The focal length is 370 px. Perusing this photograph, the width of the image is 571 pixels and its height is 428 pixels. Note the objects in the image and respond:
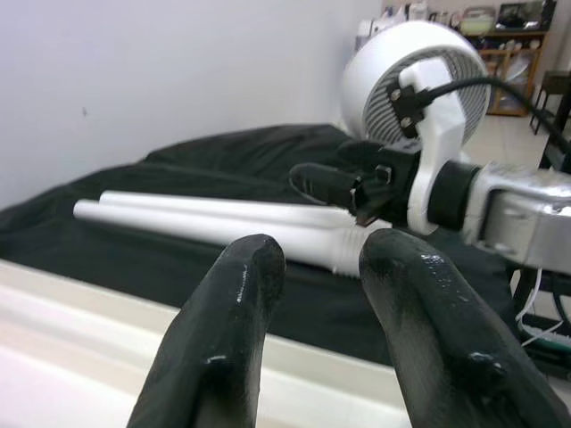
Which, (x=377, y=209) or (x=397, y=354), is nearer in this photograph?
(x=397, y=354)

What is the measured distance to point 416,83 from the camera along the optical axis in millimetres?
234

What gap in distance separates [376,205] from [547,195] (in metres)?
0.102

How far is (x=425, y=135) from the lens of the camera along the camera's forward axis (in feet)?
0.795

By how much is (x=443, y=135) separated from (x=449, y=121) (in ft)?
0.035

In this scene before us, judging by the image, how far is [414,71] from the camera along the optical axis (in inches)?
9.21

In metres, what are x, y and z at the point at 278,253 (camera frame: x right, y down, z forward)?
(-0.003, 0.011, 0.096)

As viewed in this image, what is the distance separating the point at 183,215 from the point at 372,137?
0.244 m

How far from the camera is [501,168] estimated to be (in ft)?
0.785

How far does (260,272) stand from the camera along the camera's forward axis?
3.09 inches

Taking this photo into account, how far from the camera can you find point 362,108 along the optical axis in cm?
30.1

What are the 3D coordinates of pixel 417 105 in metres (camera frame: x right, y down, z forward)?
(0.083, -0.070, 0.236)

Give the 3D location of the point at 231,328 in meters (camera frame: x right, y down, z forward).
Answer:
(-0.010, 0.019, 0.060)

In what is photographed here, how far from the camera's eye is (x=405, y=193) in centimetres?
25.5

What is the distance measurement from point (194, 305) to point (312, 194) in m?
0.237

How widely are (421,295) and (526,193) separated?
19.4cm

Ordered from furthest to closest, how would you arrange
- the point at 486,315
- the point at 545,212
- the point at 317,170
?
the point at 317,170 > the point at 545,212 > the point at 486,315

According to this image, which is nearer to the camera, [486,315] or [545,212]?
[486,315]

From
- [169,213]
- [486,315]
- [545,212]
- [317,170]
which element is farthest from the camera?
[169,213]

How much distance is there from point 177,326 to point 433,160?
0.219 meters

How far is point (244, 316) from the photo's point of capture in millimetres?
64

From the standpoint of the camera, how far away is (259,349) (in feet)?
0.235
